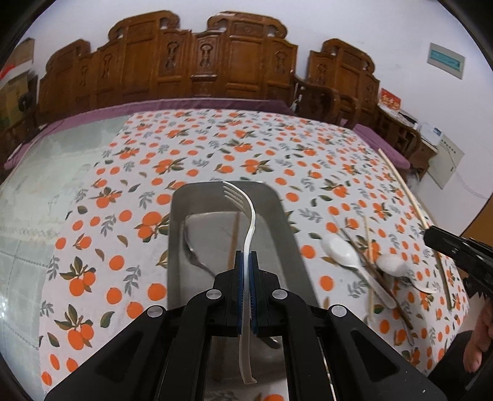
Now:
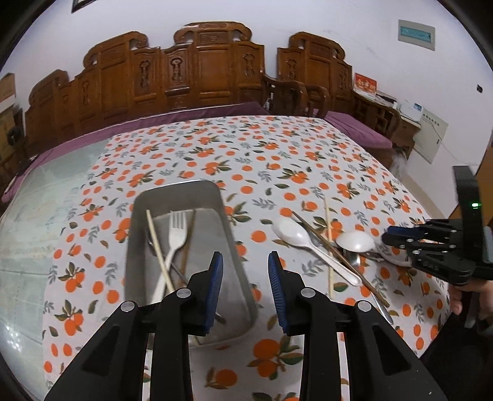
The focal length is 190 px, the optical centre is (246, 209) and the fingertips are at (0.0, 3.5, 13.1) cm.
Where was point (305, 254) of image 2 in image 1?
[350, 274]
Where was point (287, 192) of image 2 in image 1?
[331, 206]
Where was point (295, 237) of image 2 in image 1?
[346, 257]
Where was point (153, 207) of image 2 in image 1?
[193, 203]
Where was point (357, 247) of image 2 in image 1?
[393, 270]
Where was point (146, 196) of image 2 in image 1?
[188, 190]
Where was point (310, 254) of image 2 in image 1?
[355, 274]
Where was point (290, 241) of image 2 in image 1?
[340, 261]
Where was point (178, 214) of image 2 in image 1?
[219, 215]
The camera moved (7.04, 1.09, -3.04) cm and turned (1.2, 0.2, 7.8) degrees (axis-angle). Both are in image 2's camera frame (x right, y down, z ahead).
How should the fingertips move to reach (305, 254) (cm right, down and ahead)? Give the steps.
In image 1: (350, 274)
Lens distortion: too large to triangulate
Depth by eye ≈ 24.9 cm
Right of the camera ≈ 8.2 cm
Down from the camera ≈ 6.1 cm
Offset = (right, down, depth) - fingertips = (8.2, 6.1, 24.9) - (0.0, 3.5, 13.1) = (8.2, 2.6, 11.8) cm
Between the fingers? no
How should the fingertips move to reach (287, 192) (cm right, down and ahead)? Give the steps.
In image 1: (331, 206)
Lens distortion: too large to triangulate
Depth by eye ≈ 33.8 cm
Right of the camera ≈ 7.5 cm
Down from the camera ≈ -3.1 cm
Offset = (right, down, depth) - fingertips = (7.5, -3.1, 33.8) - (0.0, 3.5, 13.1) = (7.5, -6.6, 20.7) cm
Between the fingers? no
